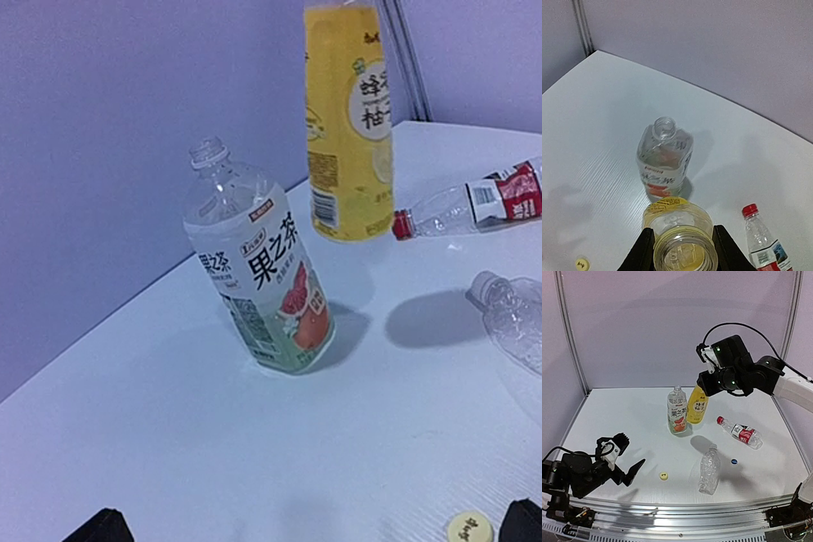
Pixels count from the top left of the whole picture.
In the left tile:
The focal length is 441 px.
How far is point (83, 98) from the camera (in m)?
0.503
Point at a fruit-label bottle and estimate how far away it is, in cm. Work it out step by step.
Location: (263, 277)
Edges: (209, 278), (298, 234)
Span in the image = sqrt((298 - 209)^2 + (278 - 234)^2) = 99 px
Physical span: about 8.6 cm
Depth = focal length * physical span / span in the image = 441 * 8.6 / 99 = 38.3 cm
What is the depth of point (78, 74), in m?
0.486
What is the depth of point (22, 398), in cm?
56.4
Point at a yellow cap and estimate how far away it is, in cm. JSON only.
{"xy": [470, 533], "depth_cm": 24.4}
